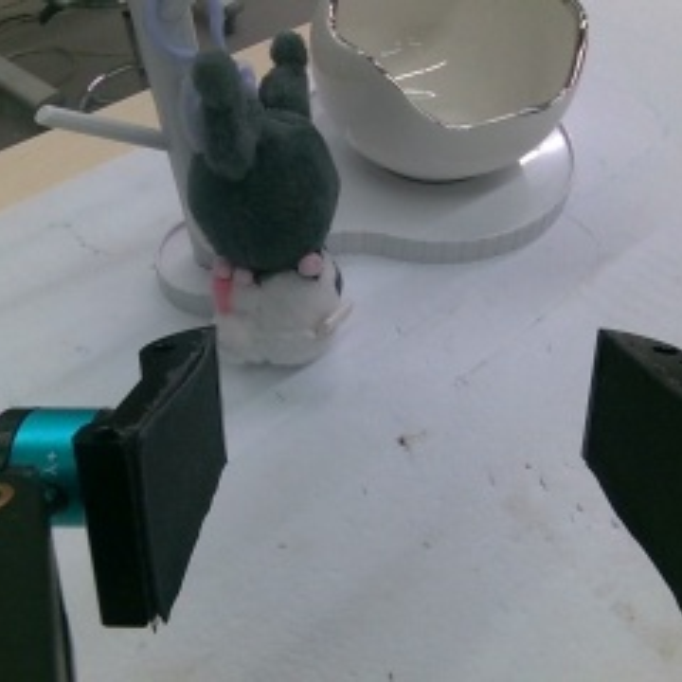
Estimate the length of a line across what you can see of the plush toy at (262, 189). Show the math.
True span ≈ 11.9 cm
Edge pixels: (232, 60), (303, 359)
Span in pixels = √((303 - 232)² + (359 - 60)²) = 307 px
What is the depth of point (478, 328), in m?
0.294
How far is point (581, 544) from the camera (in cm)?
23.4
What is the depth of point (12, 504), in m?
0.064
